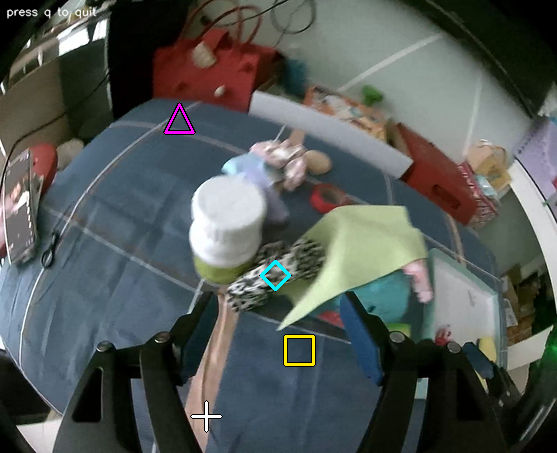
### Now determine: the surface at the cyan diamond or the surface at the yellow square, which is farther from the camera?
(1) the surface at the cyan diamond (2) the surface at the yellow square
2

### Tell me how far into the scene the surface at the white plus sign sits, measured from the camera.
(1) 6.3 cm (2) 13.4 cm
2

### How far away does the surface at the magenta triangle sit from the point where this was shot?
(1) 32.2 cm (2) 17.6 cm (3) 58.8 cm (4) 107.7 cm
1

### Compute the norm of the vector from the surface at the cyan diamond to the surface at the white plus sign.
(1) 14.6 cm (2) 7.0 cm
1

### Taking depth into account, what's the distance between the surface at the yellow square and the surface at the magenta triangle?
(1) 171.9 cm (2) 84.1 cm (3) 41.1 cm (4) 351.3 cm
3

